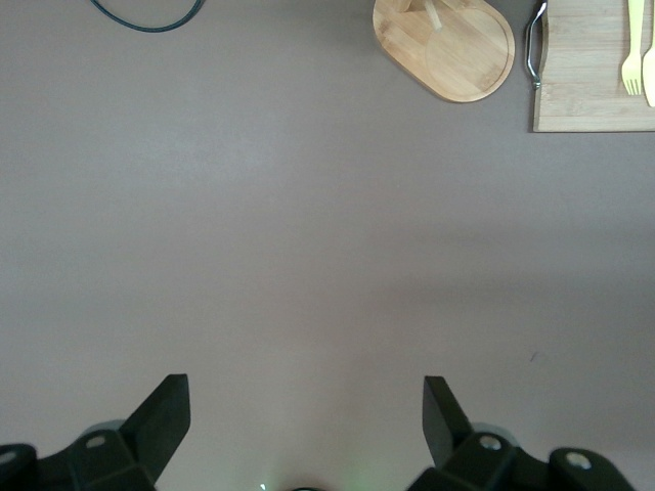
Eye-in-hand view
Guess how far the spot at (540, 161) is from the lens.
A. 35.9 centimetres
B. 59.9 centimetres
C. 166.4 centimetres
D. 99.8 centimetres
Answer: B
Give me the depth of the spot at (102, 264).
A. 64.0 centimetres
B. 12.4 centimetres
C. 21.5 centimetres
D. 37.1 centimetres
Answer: A
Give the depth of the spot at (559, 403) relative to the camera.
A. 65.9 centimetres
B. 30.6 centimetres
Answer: A
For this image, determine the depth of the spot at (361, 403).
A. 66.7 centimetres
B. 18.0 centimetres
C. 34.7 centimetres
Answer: A
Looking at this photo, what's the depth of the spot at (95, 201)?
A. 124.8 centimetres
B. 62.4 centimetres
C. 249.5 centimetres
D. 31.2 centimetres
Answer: B
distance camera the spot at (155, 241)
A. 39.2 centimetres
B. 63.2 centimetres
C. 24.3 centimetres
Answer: B
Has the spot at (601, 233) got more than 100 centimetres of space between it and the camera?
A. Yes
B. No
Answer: B
